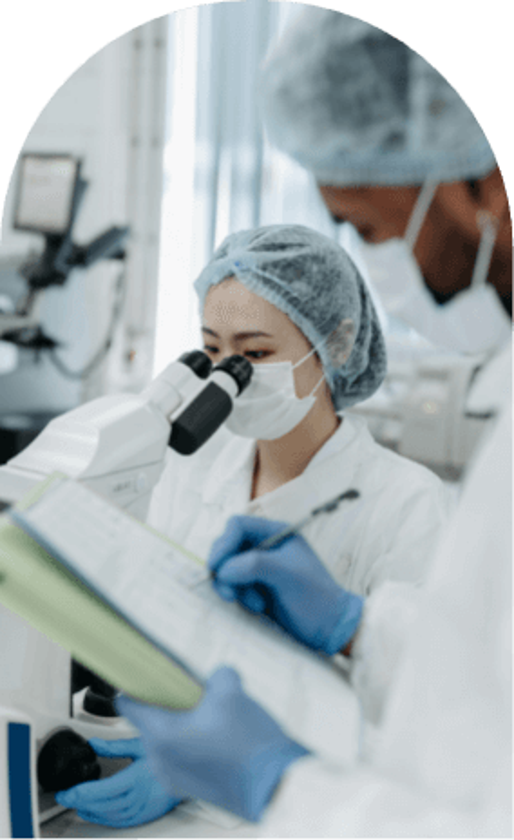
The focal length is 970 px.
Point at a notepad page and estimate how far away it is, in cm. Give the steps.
Pixel: (194, 616)
Edge pixels: (38, 500), (353, 735)
Apparent size = √((353 − 38)² + (735 − 500)²) = 393 px
True size ≈ 25.9 cm
Depth = focal length × true size / apparent size = 970 × 25.9 / 393 = 63.9 cm
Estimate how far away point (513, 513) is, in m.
0.547
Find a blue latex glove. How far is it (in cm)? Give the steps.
Pixel: (216, 746)
Edge pixels: (116, 706), (283, 772)
Apparent size = √((283 − 116)² + (772 − 706)²) = 180 px
True size ≈ 10.5 cm
Depth = focal length × true size / apparent size = 970 × 10.5 / 180 = 56.6 cm
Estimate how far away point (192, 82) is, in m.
0.958
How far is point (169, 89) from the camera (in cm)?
96.8
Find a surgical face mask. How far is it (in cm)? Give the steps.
Pixel: (270, 402)
Edge pixels: (234, 433), (314, 352)
Apparent size = √((314 − 234)² + (433 − 352)²) = 114 px
True size ≈ 10.6 cm
Depth = focal length × true size / apparent size = 970 × 10.6 / 114 = 90.2 cm
